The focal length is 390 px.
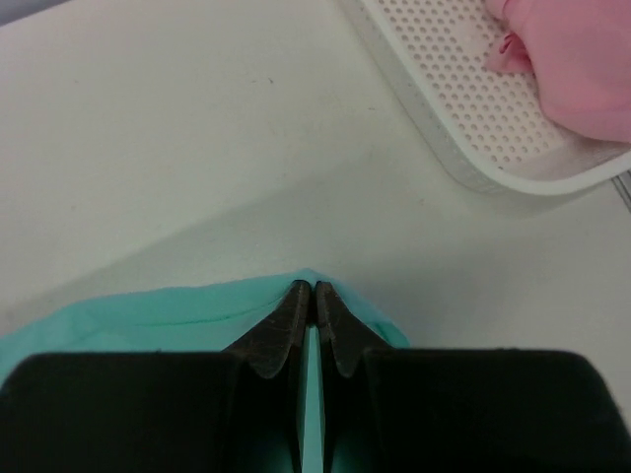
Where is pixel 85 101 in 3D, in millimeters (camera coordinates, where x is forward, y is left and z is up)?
(376, 224, 131)

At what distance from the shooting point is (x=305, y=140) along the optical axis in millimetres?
370

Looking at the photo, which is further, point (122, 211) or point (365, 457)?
point (122, 211)

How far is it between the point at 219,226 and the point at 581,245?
33.2 centimetres

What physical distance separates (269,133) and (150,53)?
0.149 m

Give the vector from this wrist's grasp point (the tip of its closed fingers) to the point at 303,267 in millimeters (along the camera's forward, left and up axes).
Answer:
(199, 6, -10)

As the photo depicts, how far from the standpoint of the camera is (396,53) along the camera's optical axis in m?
0.287

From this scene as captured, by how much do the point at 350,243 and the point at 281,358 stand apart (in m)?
0.280

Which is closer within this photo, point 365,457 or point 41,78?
point 365,457

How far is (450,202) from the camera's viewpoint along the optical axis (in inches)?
14.15

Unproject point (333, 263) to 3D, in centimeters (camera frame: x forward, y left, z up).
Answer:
(34.9, -1.8, -2.6)

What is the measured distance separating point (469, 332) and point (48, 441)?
0.355m

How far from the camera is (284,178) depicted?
0.363 meters

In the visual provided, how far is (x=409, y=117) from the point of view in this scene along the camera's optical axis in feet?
1.226

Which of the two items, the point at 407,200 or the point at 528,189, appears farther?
the point at 407,200

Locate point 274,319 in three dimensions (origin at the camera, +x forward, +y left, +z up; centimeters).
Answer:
(10.1, 1.0, -2.2)

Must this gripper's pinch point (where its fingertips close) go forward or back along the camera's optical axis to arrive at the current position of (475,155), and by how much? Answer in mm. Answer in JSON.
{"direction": "forward", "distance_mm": 125}

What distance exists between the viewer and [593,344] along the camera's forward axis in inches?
13.30

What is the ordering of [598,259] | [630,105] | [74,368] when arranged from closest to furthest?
[74,368]
[630,105]
[598,259]

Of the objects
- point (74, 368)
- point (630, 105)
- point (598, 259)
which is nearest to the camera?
point (74, 368)

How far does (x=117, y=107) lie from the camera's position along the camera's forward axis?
37.5 centimetres

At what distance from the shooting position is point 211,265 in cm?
34.9

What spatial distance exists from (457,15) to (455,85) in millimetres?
78

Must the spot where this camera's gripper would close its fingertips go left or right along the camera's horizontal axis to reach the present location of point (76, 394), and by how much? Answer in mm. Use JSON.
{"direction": "left", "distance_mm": 16}

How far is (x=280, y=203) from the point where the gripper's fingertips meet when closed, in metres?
0.217

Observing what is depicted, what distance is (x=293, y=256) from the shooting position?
35.0 centimetres

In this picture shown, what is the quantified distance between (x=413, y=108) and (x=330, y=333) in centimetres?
29.8
